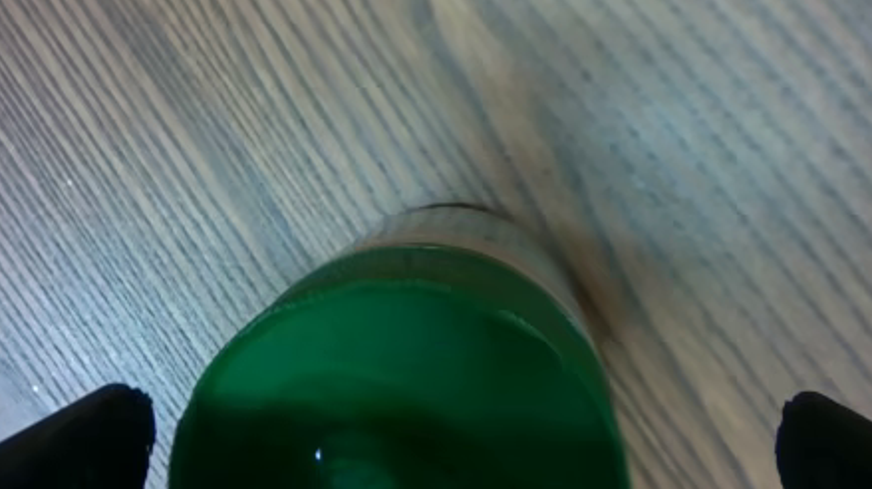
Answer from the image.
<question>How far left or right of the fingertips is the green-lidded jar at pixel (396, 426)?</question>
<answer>0.01 metres to the left</answer>
